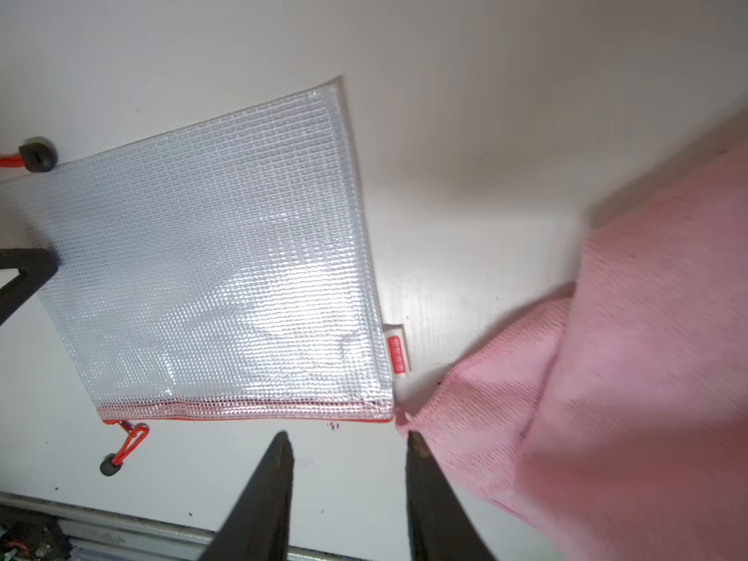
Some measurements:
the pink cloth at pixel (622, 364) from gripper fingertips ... 12.5cm
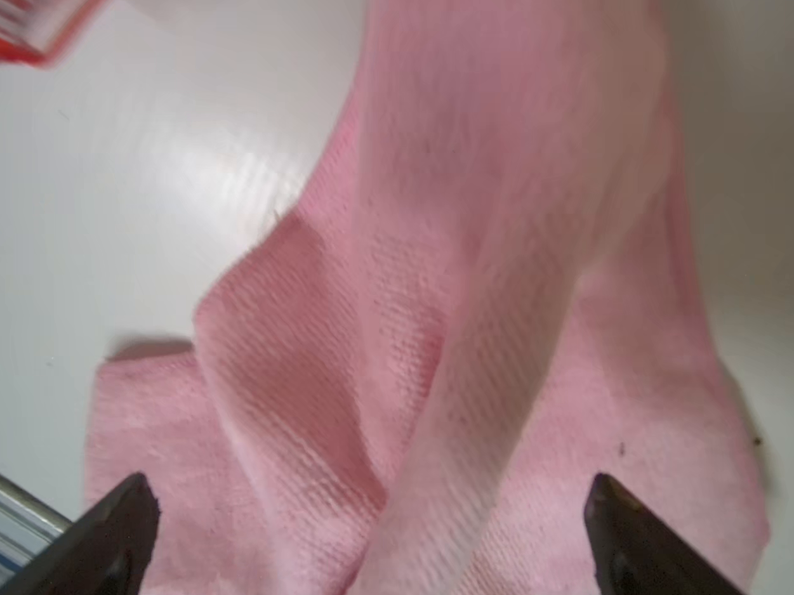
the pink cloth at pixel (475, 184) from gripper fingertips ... 7.5cm
